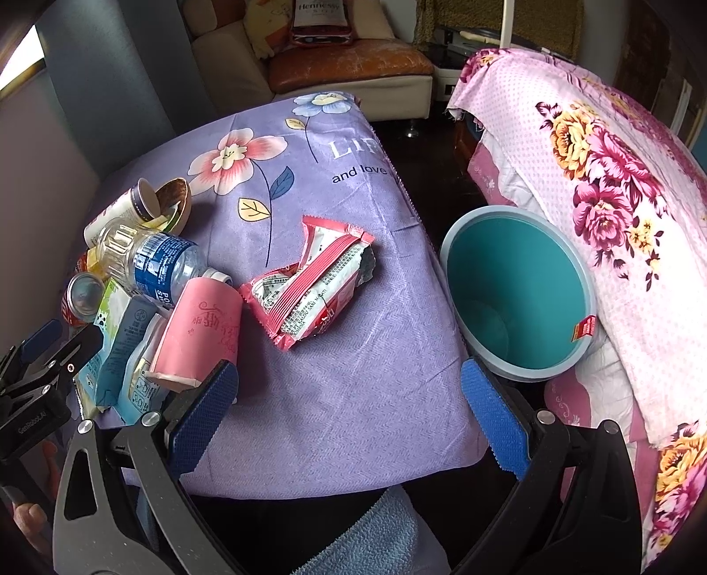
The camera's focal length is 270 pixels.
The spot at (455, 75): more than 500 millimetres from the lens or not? Yes
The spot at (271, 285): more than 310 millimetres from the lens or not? No
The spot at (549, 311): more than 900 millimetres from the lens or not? No
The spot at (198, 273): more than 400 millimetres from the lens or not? No
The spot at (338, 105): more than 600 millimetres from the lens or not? No
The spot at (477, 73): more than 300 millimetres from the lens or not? Yes
